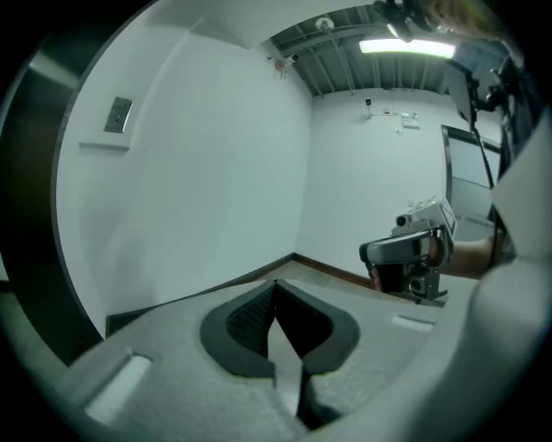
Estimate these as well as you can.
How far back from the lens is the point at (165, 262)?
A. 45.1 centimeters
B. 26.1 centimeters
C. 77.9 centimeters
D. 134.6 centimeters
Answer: C
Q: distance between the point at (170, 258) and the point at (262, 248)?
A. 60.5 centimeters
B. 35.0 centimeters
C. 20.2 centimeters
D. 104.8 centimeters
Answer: D
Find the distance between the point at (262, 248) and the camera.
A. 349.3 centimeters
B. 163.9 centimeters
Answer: B
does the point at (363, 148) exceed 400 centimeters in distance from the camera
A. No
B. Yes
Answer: A
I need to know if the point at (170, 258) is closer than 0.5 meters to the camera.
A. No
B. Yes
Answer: A
